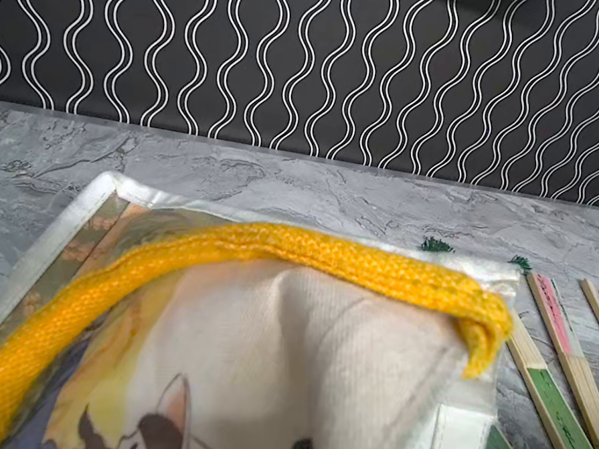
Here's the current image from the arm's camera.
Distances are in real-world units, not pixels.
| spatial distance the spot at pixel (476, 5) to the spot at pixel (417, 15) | 6.9 cm |
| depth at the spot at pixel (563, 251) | 59.8 cm |
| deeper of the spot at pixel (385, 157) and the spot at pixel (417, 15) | the spot at pixel (385, 157) |
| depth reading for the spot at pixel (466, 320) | 9.2 cm |
